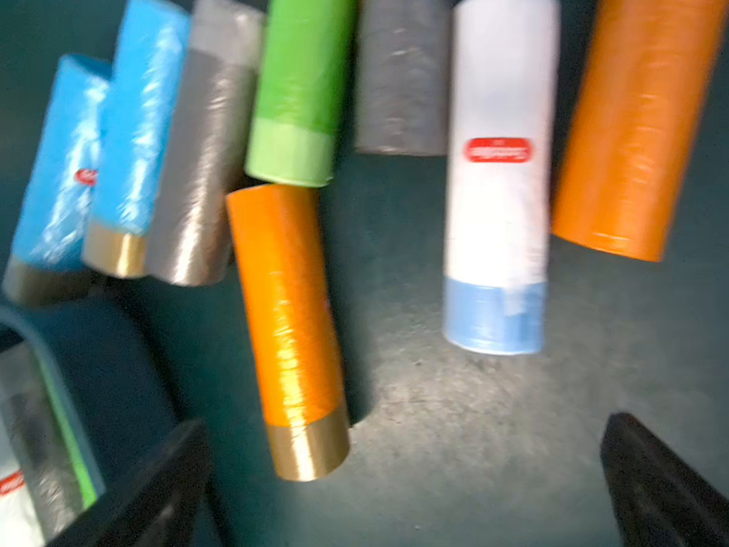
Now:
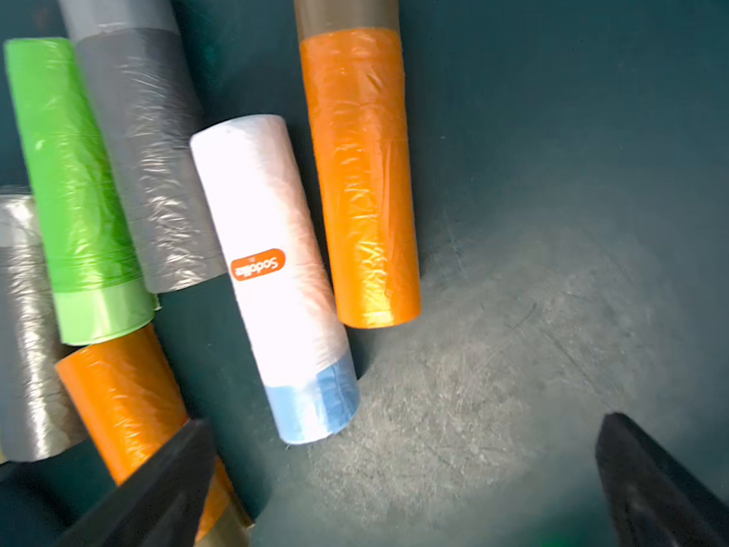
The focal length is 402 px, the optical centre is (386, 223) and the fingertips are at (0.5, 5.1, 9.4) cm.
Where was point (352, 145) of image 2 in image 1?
[668, 47]
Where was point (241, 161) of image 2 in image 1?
[522, 34]
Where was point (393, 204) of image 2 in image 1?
[680, 126]
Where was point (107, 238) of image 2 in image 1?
[327, 82]
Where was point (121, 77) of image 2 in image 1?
out of view
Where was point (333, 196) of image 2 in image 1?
[620, 99]
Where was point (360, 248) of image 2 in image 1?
[634, 163]
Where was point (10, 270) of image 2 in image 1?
[218, 84]
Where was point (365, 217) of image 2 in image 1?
[653, 130]
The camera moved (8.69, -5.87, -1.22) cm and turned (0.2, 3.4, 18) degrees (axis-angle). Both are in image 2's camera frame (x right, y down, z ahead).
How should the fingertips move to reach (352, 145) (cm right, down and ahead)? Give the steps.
Match in image 1: (668, 47)
Lens distortion: small
Without the rotation = (668, 47) rotated by (-0.2, -3.4, -18) degrees = (569, -17)
Disparity in x = 569 - 352 = 217 px
Pixels from centre = 569 - 386 = 183 px
Depth = (focal length * move right - pixels from centre * move ahead) / disparity = (402 * 8.69 - 183 * (-1.22)) / 217 = (3493.38 - (-223.26)) / 217 = 3716.64 / 217 = 17.1 cm
Right of the camera: about -1.4 cm
Down from the camera: about -3.1 cm
Offset = (right, down, depth) - fingertips = (-1.4, -3.1, 17.1) - (0.5, 5.1, 9.4) = (-1.9, -8.2, 7.7) cm
Between the fingers? no
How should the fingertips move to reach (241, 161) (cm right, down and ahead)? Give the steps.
Match in image 1: (522, 34)
Lens distortion: small
Without the rotation = (522, 34) rotated by (-0.2, -3.4, -18) degrees = (433, 10)
Disparity in x = 433 - 241 = 192 px
Pixels from centre = 433 - 386 = 47 px
Depth = (focal length * move right - pixels from centre * move ahead) / disparity = (402 * 8.69 - 47 * (-1.22)) / 192 = (3493.38 - (-57.34)) / 192 = 3550.72 / 192 = 18.5 cm
Right of the camera: about -6.7 cm
Down from the camera: about -2.6 cm
Offset = (right, down, depth) - fingertips = (-6.7, -2.6, 18.5) - (0.5, 5.1, 9.4) = (-7.2, -7.7, 9.1) cm
Between the fingers? no
